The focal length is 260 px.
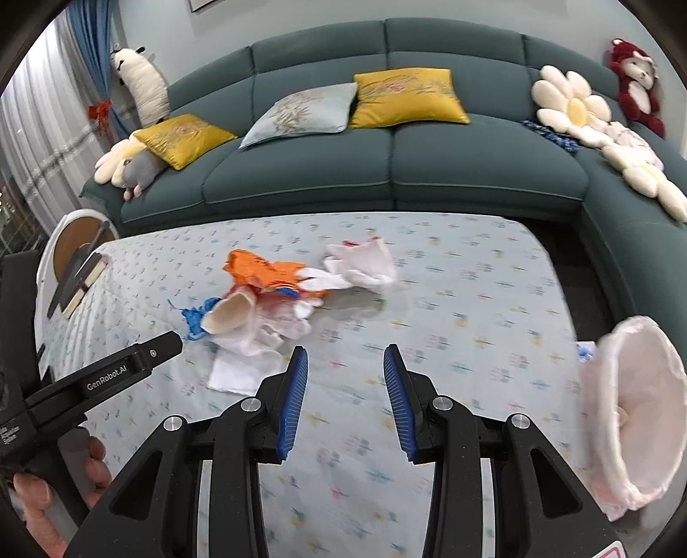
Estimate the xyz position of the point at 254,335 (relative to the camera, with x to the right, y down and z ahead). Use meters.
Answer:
(-0.099, 0.051, 0.276)

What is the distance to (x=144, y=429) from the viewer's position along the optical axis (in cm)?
23.9

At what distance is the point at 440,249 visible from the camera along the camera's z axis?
1.158 ft

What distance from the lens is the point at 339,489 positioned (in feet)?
0.623

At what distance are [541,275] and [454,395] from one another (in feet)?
0.702

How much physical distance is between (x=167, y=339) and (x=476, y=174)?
794 millimetres

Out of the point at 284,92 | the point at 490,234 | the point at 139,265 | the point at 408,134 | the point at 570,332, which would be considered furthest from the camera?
the point at 284,92

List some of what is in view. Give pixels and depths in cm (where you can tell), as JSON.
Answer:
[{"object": "teal sofa", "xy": [387, 172], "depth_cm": 72.6}, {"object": "white-lined trash bin", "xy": [636, 412]}, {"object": "round white chair", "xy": [73, 245]}]

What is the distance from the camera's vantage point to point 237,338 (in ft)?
0.919

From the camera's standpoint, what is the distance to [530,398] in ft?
0.675

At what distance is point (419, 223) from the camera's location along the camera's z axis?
39.5cm

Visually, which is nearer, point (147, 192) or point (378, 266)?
point (378, 266)

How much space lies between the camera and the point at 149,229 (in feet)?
3.326

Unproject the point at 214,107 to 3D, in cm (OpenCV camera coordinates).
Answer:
(-73.2, -102.1, 110.6)

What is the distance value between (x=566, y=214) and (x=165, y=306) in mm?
1131

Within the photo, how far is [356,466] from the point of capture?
0.203 m

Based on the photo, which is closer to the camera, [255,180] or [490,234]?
[490,234]

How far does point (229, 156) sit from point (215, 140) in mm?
331
